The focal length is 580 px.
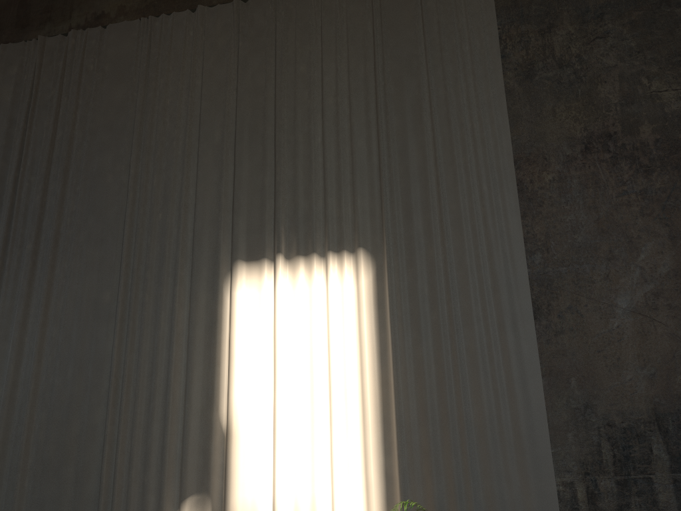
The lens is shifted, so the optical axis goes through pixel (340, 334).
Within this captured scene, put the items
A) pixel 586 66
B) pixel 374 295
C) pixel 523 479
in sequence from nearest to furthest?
1. pixel 523 479
2. pixel 374 295
3. pixel 586 66

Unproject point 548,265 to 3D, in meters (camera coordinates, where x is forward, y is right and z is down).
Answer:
(6.85, 2.43, -0.81)

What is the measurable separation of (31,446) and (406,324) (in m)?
4.90

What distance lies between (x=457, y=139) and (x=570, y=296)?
2419 millimetres

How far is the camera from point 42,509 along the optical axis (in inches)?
277

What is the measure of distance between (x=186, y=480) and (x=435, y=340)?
329 centimetres

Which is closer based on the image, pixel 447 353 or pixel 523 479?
pixel 523 479

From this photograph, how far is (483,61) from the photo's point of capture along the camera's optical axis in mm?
7610

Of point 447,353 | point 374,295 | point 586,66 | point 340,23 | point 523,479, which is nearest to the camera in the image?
point 523,479

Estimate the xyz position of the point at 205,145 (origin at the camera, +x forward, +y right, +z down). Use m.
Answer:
(8.06, -1.86, -2.61)

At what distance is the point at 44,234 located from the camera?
8239 mm

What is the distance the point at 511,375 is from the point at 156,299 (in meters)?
4.50

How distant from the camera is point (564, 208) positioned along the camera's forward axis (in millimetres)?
7006

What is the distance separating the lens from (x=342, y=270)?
23.4 ft

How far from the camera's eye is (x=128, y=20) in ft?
30.4

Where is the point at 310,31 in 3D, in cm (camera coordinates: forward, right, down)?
(825, -42, -427)

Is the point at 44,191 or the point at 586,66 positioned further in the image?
the point at 44,191

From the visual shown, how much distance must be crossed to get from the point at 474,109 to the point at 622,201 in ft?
7.04

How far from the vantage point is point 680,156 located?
6.91 m

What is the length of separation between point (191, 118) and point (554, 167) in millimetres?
4963

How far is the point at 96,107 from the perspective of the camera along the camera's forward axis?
28.4ft

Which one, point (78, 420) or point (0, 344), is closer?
point (78, 420)

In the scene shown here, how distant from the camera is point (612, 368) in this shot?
639 cm
